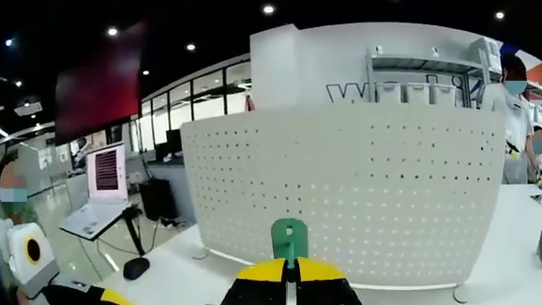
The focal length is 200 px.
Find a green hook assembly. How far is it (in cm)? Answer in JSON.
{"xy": [290, 236], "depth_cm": 13.0}
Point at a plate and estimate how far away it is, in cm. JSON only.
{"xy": [363, 188], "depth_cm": 31.6}
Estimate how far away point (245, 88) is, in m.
3.507
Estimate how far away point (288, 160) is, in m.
0.358
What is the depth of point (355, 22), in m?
2.169
